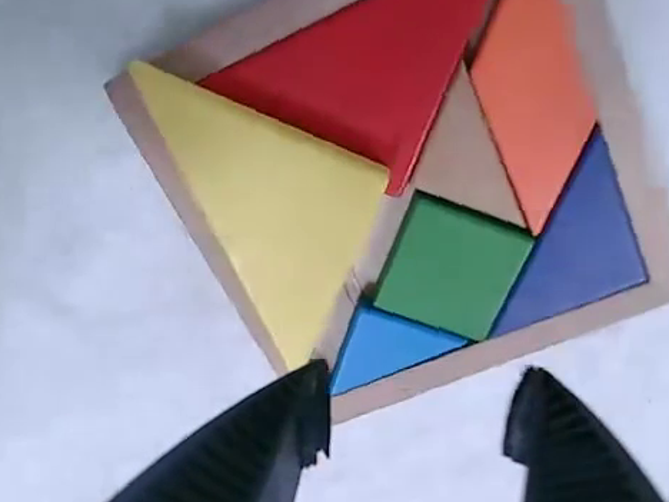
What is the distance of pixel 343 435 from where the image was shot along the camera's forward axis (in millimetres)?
216

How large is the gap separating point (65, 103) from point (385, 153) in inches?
3.33

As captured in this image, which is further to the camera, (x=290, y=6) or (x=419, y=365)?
(x=419, y=365)

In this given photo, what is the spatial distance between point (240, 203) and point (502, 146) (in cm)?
6.9

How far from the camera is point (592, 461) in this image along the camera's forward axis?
0.320 feet

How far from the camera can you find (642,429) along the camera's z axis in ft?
0.687

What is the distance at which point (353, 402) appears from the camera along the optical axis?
0.200m

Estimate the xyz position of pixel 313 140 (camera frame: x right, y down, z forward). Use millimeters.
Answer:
(-5, -28, 164)

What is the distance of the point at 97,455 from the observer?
0.733 feet

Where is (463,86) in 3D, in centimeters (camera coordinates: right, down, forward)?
(3.2, -4.0, 15.8)

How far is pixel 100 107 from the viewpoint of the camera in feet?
0.572

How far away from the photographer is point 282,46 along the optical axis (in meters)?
0.158

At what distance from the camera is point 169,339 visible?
203 millimetres

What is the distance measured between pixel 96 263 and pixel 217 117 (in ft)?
0.206

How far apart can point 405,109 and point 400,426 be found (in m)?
0.108

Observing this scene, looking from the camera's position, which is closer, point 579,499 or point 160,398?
point 579,499

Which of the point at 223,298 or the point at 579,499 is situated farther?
the point at 223,298
